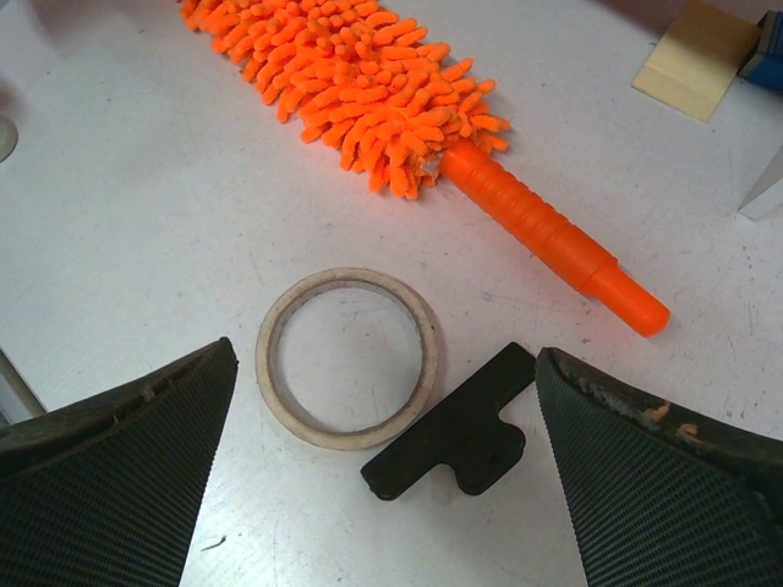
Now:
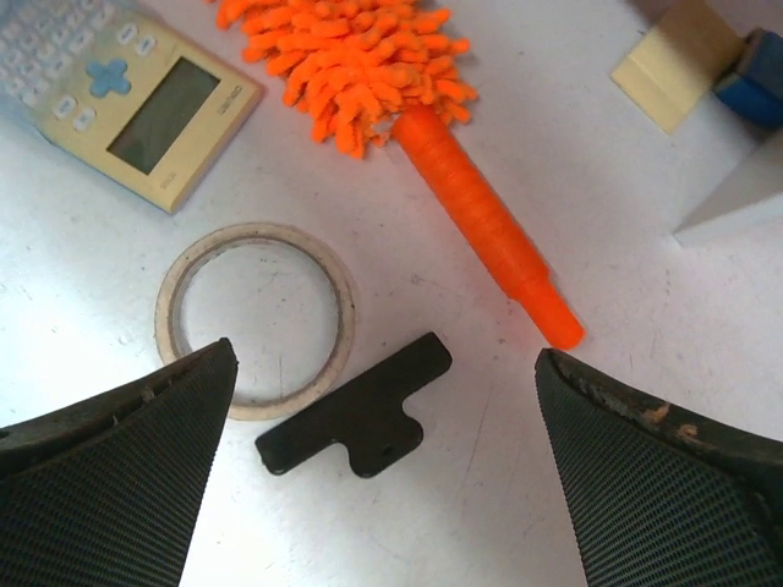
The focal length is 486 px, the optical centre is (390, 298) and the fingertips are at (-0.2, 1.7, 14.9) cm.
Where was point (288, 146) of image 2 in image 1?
[350, 202]
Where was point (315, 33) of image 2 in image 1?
[359, 101]
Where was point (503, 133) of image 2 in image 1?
[542, 154]
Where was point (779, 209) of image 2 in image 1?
out of view
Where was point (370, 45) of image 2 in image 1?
[408, 98]
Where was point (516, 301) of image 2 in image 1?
[591, 297]
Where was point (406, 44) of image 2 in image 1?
[439, 90]
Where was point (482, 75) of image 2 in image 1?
[511, 109]
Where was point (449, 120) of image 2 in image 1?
[489, 150]
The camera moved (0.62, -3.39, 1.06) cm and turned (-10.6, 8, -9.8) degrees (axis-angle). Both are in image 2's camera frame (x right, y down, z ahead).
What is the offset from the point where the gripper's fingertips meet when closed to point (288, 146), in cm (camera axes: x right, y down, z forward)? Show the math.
In image 1: (350, 202)
Lens distortion: small
With the camera's turn undone = (350, 202) rotated by (10.6, -8, 9.8) degrees = (303, 89)
Shift in y = 89 - 146 = -57 px
Pixels from centre = 89 - 298 = -209 px
Depth = (focal length * move down - pixels from centre * move ahead) / shift = (486 * (-3.39) - (-209) * 1.06) / (-57) = (-1647.54 - (-221.54)) / (-57) = -1426 / (-57) = 25.0 cm
Right of the camera = (x - centre x) * depth / focal length = (288 - 390) * 25.0 / 486 = -5.2 cm
Down from the camera = (y - centre y) * depth / focal length = (146 - 298) * 25.0 / 486 = -7.8 cm
Offset = (right, down, depth) - fingertips = (-5.2, -7.8, 25.0) - (-0.2, 1.7, 14.9) = (-5.0, -9.5, 10.1) cm
Would closing now pinch that exact spot? no
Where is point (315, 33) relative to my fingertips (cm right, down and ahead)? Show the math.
In image 1: (359, 101)
Lens distortion: small
With the camera's turn undone = (359, 101) rotated by (10.6, -8, 9.8) degrees = (330, -26)
Shift in y = -26 - 33 = -59 px
Pixels from centre = -26 - 298 = -324 px
Depth = (focal length * move down - pixels from centre * move ahead) / shift = (486 * (-3.39) - (-324) * 1.06) / (-59) = (-1647.54 - (-343.44)) / (-59) = -1304.1 / (-59) = 22.1 cm
Right of the camera = (x - centre x) * depth / focal length = (315 - 390) * 22.1 / 486 = -3.4 cm
Down from the camera = (y - centre y) * depth / focal length = (33 - 298) * 22.1 / 486 = -12.1 cm
Offset = (right, down, depth) - fingertips = (-3.4, -12.1, 22.1) - (-0.2, 1.7, 14.9) = (-3.2, -13.8, 7.2) cm
Would closing now pinch that exact spot? no
